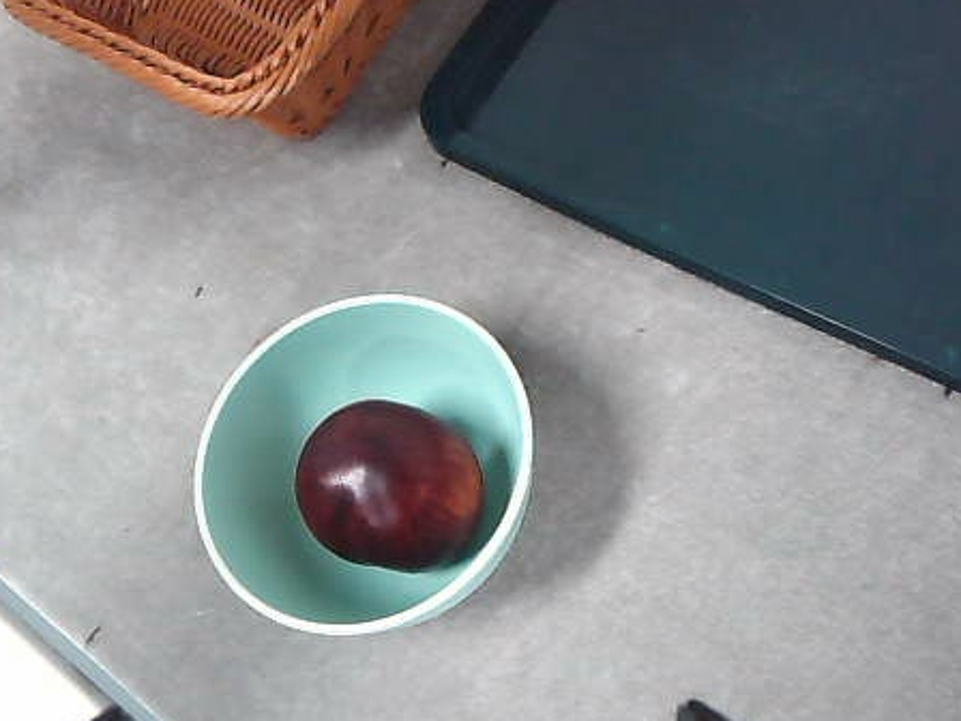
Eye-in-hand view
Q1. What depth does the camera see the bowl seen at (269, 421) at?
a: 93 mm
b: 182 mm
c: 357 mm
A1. c

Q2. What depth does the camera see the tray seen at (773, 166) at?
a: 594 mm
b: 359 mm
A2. b

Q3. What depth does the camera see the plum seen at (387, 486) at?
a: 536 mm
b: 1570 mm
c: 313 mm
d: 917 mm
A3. c

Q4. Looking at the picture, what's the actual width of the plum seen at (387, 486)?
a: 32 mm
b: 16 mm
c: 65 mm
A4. c

